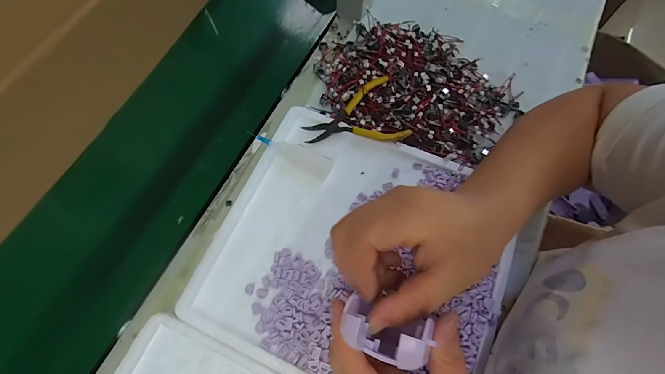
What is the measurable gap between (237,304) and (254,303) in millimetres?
16

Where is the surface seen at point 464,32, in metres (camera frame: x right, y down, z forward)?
(0.203, -0.237, 0.484)

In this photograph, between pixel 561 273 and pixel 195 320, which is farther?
pixel 195 320

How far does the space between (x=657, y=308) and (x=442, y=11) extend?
0.44 m

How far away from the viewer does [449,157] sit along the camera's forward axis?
0.34 m

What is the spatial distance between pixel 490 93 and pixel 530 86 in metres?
0.08

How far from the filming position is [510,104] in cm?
39.1

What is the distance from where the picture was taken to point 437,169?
0.34 m

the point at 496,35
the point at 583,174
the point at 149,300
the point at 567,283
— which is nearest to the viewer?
the point at 567,283

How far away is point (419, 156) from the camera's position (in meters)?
0.35

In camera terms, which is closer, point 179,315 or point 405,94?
point 179,315

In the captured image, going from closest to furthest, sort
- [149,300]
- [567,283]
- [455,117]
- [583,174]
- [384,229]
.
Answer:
[384,229]
[567,283]
[583,174]
[149,300]
[455,117]

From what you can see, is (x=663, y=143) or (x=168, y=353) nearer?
(x=663, y=143)

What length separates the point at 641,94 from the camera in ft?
0.84

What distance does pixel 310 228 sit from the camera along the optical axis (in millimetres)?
327

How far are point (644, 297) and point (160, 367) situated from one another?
357 millimetres

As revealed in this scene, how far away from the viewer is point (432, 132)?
0.35 meters

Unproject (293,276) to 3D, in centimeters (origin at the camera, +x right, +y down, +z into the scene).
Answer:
(-3.7, 8.6, 30.6)

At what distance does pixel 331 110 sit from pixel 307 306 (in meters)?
0.23

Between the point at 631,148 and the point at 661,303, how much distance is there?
133 millimetres

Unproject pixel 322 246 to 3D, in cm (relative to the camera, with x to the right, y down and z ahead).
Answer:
(-1.0, 6.0, 32.2)

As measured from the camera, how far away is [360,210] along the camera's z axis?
0.624 ft

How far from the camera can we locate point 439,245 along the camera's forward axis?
17.6 cm
